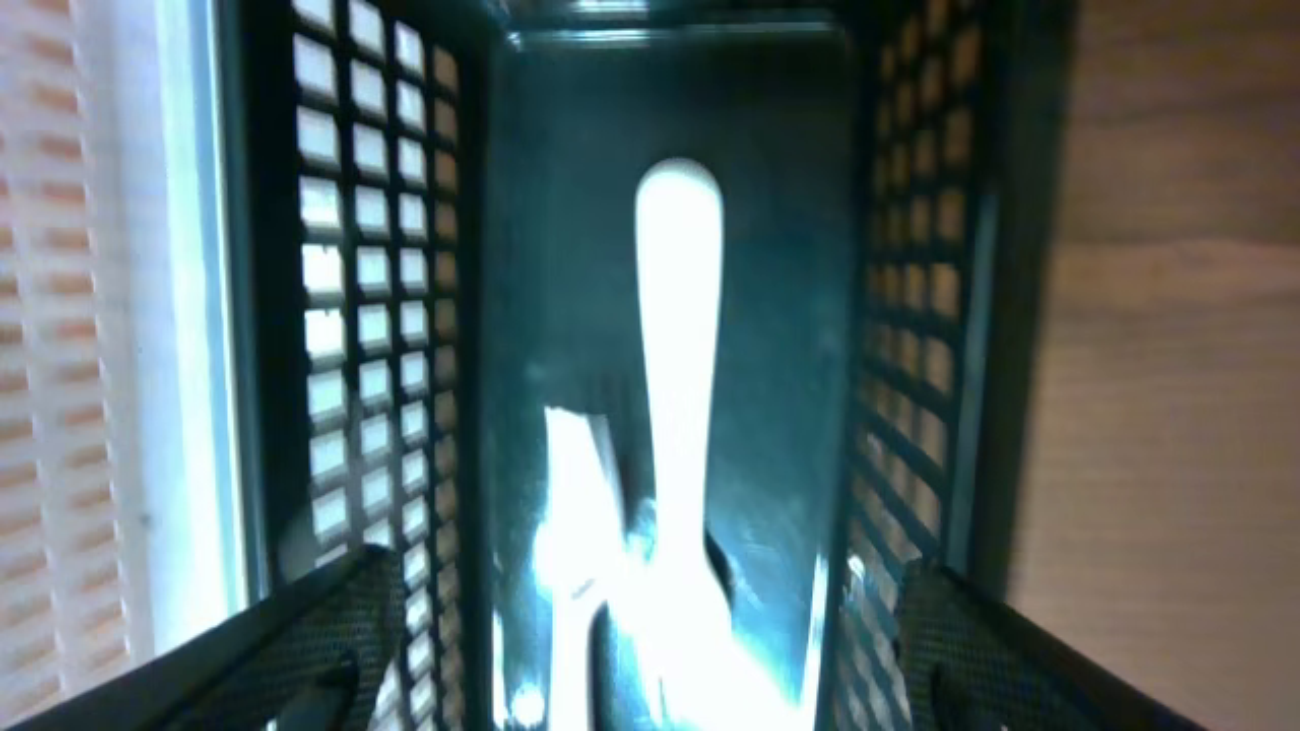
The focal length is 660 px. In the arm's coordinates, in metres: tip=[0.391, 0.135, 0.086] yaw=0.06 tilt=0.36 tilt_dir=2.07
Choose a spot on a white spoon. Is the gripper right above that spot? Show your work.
White spoon: at (679, 195)
Going straight down, the gripper lands at: (696, 457)
Error right in the image ≈ -0.005 m
Error up in the image ≈ 0.070 m
Image right, in the arm's axes = (cos(yaw), sin(yaw)) = (cos(0.06), sin(0.06)) = (0.998, 0.060)
Image up, in the arm's axes = (-sin(yaw), cos(yaw)) = (-0.060, 0.998)
Move = error right × image right + error up × image up = -0.005 × (0.998, 0.060) + 0.070 × (-0.060, 0.998) = (-0.009, 0.070) m
New position = tip + move = (0.391, 0.135) + (-0.009, 0.070) = (0.382, 0.205) m
Length of the move = √((-0.009)² + 0.070²) = 0.071 m
Lined up (within 0.02 m)? 0.071 ≥ 0.02, so no
